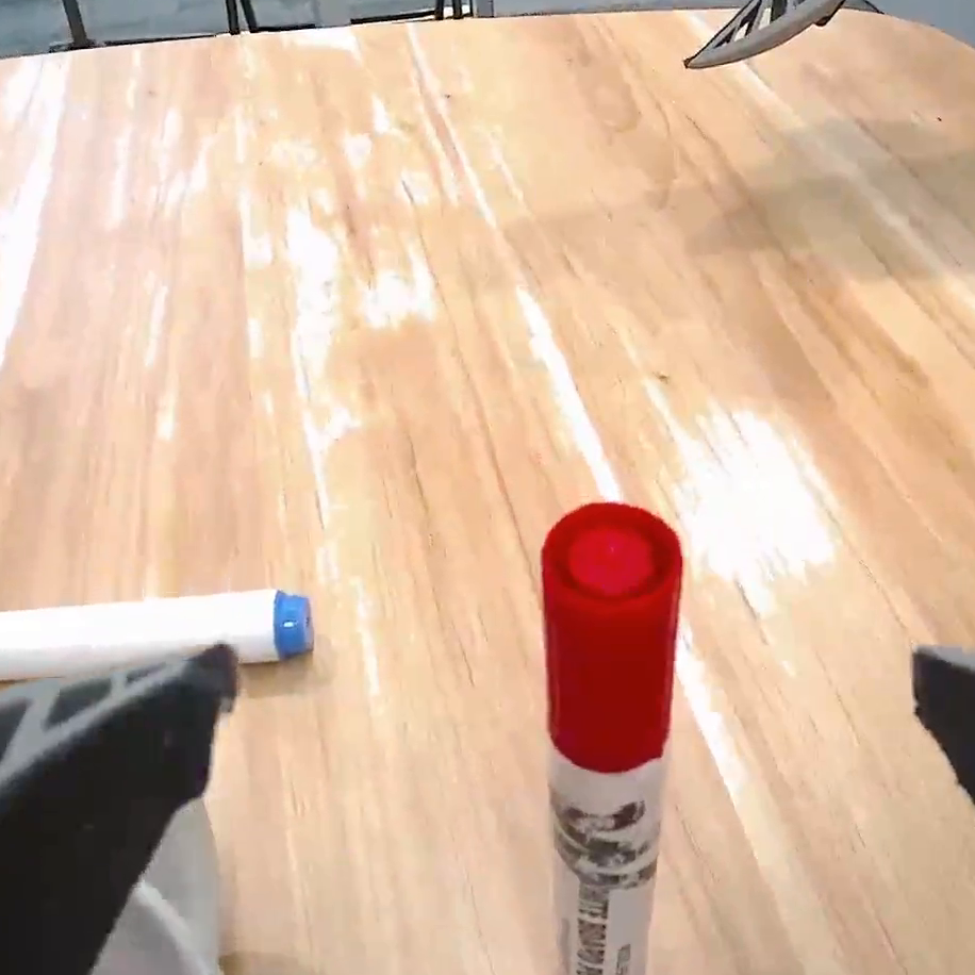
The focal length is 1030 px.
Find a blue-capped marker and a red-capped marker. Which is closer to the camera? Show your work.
Blue-capped marker: at (261, 626), depth ~ 25.4 cm
Red-capped marker: at (611, 560), depth ~ 12.0 cm
Depths: 12.0 < 25.4
Answer: red-capped marker
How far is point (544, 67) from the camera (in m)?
0.56
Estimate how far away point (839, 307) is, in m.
0.39
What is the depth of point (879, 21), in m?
0.62
